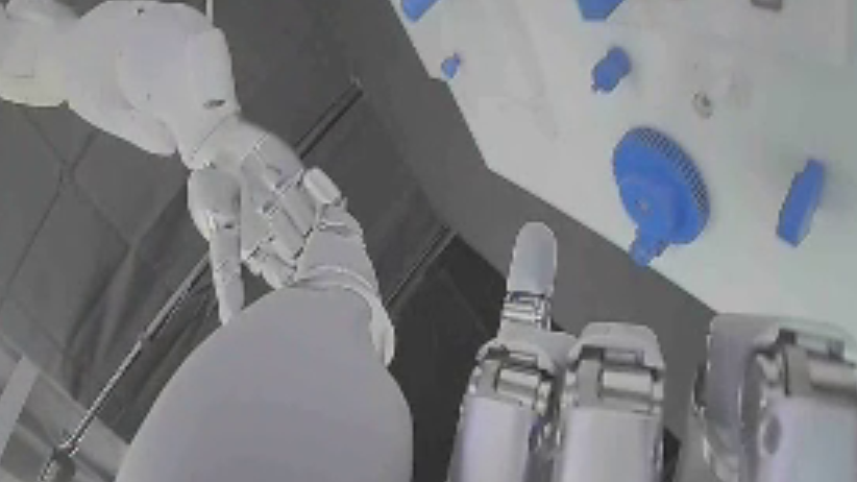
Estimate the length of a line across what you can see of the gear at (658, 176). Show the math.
Real size ≈ 5.5 cm
Endpoints: (646, 125), (675, 244)
Size in pixels = √((675 - 646)² + (244 - 125)²) = 122 px
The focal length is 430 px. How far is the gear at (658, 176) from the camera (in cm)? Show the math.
Distance = focal length × real size / size in pixels = 430 × 5.5 / 122 = 19.4 cm
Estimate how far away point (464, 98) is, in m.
0.388
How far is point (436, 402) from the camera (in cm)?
100.7
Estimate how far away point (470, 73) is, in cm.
30.9
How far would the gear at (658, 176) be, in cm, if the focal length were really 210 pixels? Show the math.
Distance = focal length × real size / size in pixels = 210 × 5.5 / 122 = 9.5 cm
